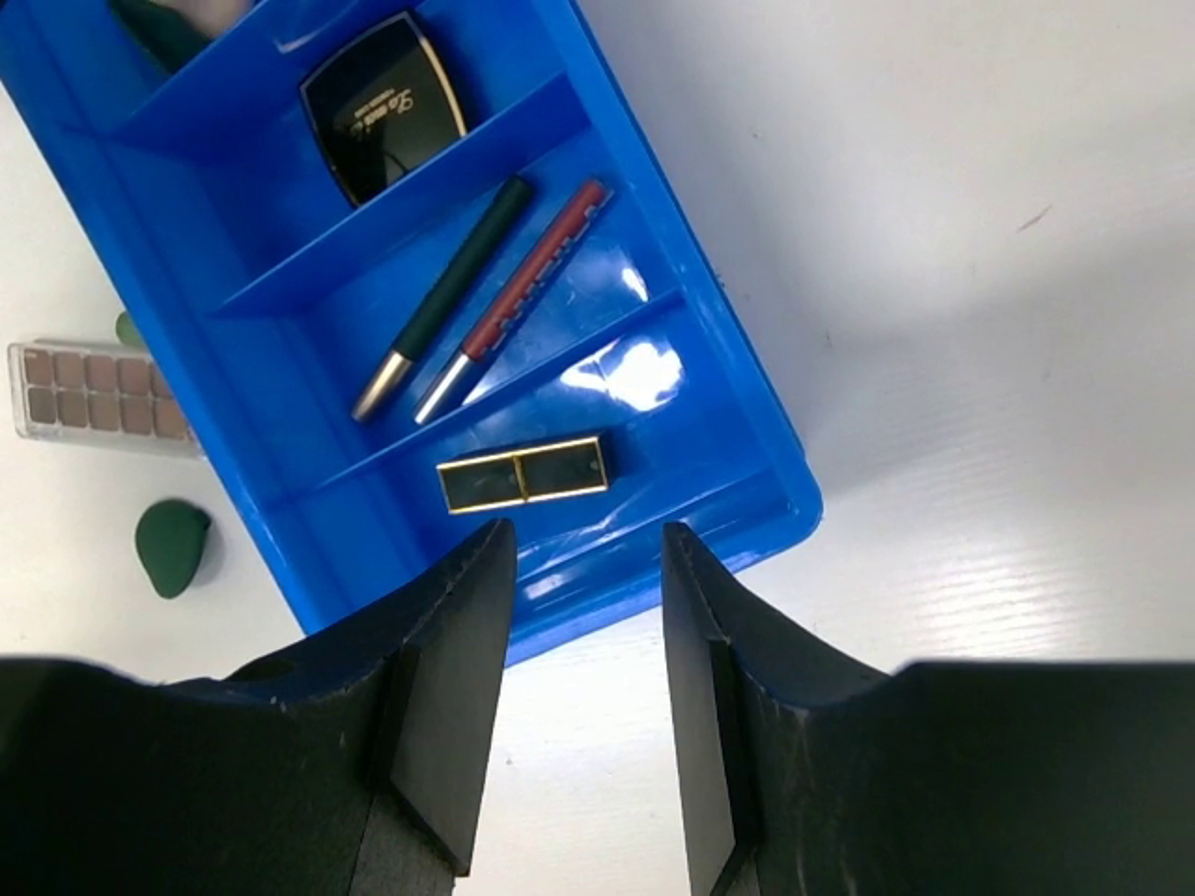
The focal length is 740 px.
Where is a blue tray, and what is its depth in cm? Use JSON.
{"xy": [267, 290], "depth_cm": 29.4}
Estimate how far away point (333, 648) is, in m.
0.082
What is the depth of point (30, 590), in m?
0.424
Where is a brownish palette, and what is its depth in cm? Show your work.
Location: (77, 392)
Edges: (100, 444), (111, 347)
Span in pixels = sqrt((111 - 100)^2 + (444 - 347)^2) = 98 px
Physical span ≈ 5.3 cm
Distance = focal length * physical span / span in pixels = 740 * 5.3 / 98 = 40.0 cm
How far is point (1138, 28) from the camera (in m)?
0.255
